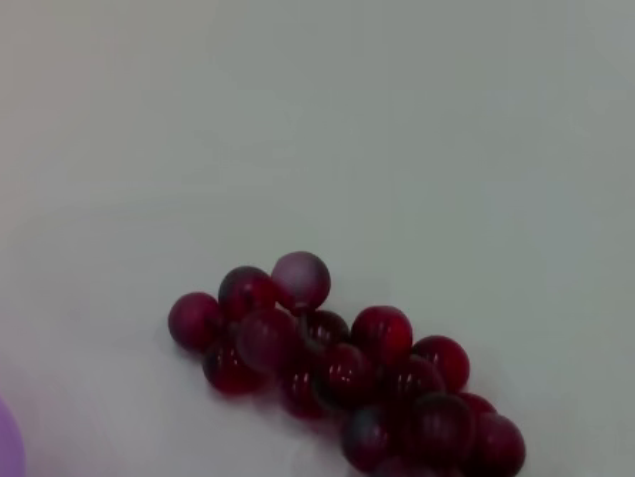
<question>I'd like the distance from the camera to the surface at (159, 114).
(A) 35.5 centimetres (B) 19.1 centimetres</question>
<answer>(A)</answer>
<question>Given 50 centimetres, is the surface at (234, 373) nearer the camera than that?
(A) Yes (B) No</question>
<answer>(A)</answer>
<question>Estimate depth: the surface at (189, 154).
(A) 66.6 centimetres (B) 34.5 centimetres (C) 248.7 centimetres (D) 128.7 centimetres</question>
<answer>(B)</answer>
<question>Distance, the surface at (159, 114) to the surface at (234, 373)?
(A) 12.6 centimetres (B) 24.2 centimetres</question>
<answer>(A)</answer>
<question>Estimate how far from the lens the surface at (122, 444) is.
(A) 19.5 centimetres (B) 27.9 centimetres</question>
<answer>(B)</answer>
<question>Camera-to-surface at (114, 33) range?
(A) 68.6 centimetres (B) 38.4 centimetres</question>
<answer>(B)</answer>
<question>the depth at the surface at (390, 447)?
(A) 25.2 centimetres (B) 37.2 centimetres (C) 54.7 centimetres (D) 80.6 centimetres</question>
<answer>(A)</answer>
